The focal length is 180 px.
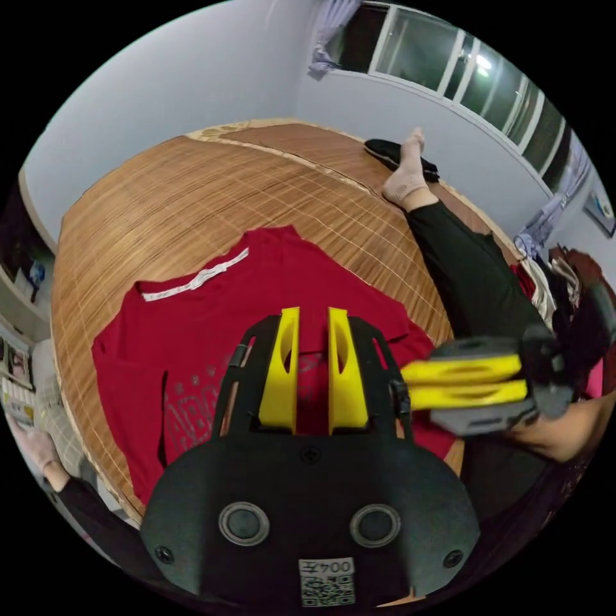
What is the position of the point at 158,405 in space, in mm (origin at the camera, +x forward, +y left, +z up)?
(153, 181, -109)

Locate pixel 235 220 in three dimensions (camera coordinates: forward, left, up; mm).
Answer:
(304, 144, 178)

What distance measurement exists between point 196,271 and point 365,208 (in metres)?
0.393

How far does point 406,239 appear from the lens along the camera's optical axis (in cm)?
36.6

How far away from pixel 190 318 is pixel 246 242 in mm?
148

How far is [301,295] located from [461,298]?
0.297 m

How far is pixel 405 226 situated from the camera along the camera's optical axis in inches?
15.45

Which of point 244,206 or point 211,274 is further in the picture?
point 244,206

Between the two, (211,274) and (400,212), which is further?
(400,212)

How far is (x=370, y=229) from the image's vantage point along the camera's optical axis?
35.3 cm

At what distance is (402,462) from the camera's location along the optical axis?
0.041 meters

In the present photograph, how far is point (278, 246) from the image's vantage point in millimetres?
276

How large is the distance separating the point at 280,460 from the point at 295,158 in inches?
28.06

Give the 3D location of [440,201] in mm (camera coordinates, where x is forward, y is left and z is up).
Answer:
(338, -332, 284)

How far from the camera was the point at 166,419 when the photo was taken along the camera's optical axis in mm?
152

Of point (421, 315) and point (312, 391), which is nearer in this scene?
point (312, 391)

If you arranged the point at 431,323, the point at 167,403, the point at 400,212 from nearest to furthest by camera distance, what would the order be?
the point at 167,403 → the point at 431,323 → the point at 400,212

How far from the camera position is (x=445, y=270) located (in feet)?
0.983

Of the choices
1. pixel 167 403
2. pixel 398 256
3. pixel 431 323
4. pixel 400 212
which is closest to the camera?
pixel 167 403

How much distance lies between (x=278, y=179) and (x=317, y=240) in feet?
0.811

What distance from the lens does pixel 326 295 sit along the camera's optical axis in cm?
25.6

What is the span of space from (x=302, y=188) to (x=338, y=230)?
0.168 metres

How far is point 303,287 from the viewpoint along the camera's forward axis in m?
0.256
